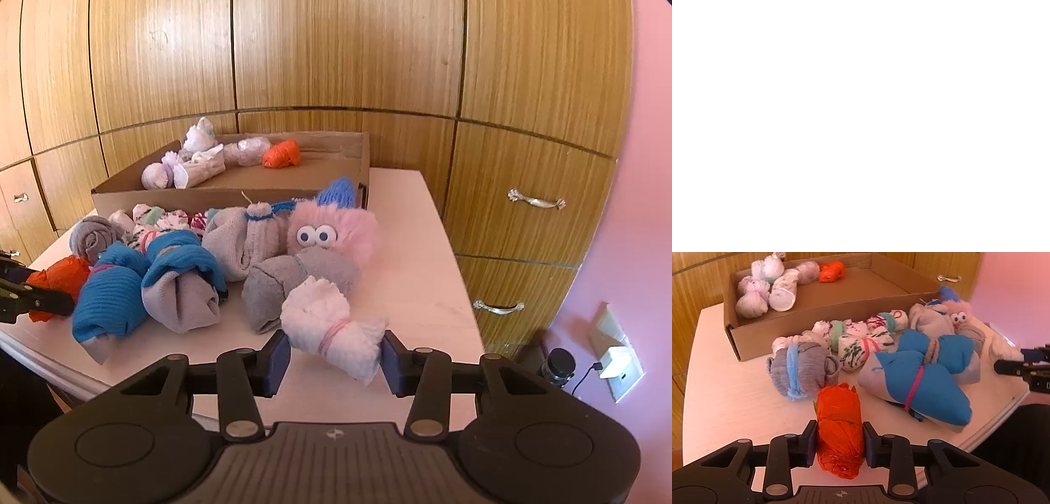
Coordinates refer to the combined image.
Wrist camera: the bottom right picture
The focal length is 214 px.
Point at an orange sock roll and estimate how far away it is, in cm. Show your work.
Location: (839, 430)
Opposite edges: (818, 432), (862, 430)
Apparent size = sqrt((862 - 818)^2 + (432 - 430)^2) = 44 px
True size ≈ 2.6 cm
Depth = focal length * true size / apparent size = 214 * 2.6 / 44 = 12.6 cm
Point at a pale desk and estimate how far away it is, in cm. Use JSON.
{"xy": [727, 390], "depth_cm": 20.1}
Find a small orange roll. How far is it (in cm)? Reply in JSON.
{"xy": [832, 272], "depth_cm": 37.1}
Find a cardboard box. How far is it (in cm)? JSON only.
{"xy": [780, 326], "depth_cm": 22.0}
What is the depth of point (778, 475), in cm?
6.7
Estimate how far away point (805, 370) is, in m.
0.171
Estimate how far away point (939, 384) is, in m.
0.165
